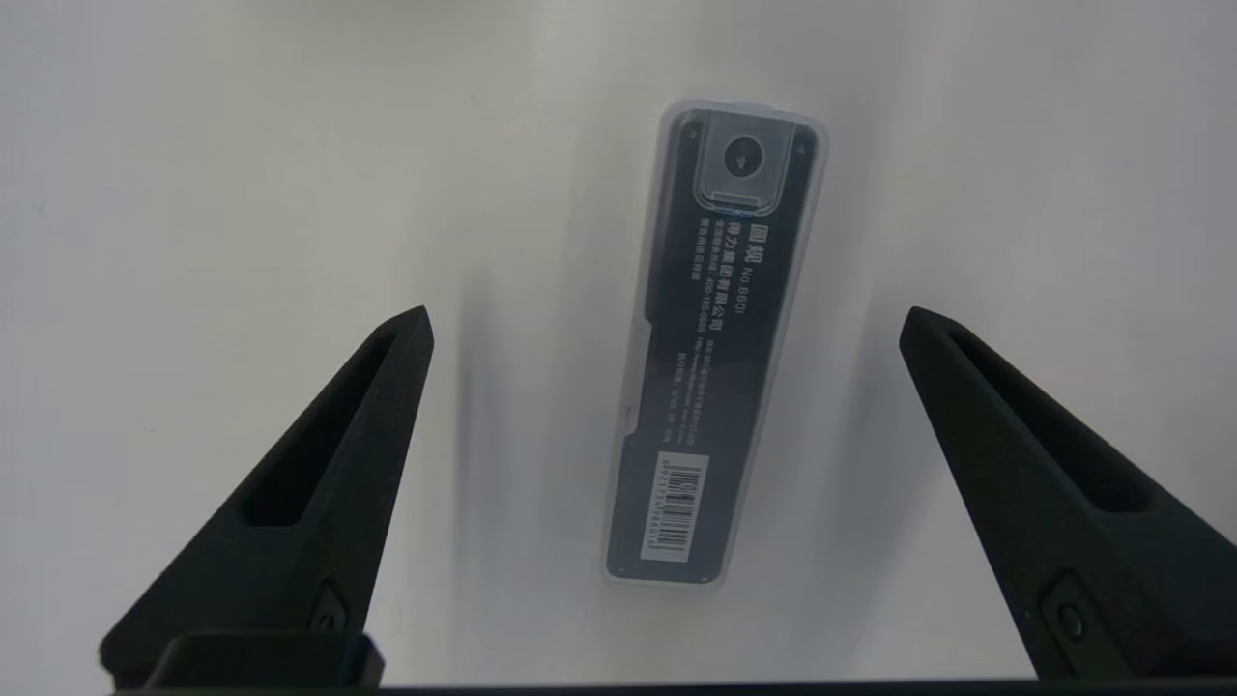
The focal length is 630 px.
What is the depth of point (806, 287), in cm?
16.1
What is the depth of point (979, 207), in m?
0.154
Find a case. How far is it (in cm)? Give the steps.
Location: (721, 348)
Endpoints: (634, 335), (769, 358)
Size in pixels = sqrt((769 - 634)**2 + (358 - 335)**2) = 137 px
True size ~ 3.4 cm
Distance = focal length * true size / size in pixels = 630 * 3.4 / 137 = 15.6 cm
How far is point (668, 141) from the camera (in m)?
0.139
